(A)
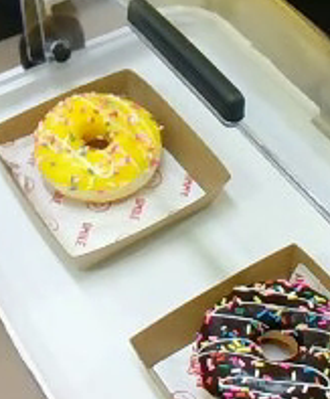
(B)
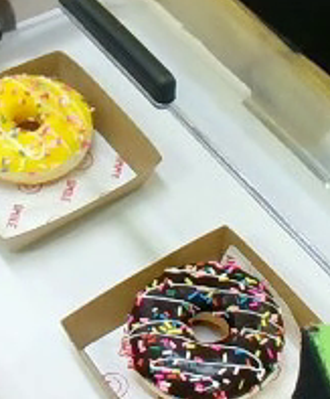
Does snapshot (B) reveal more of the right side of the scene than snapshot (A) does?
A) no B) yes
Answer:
B
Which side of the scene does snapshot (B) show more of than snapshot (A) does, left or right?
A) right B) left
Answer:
A
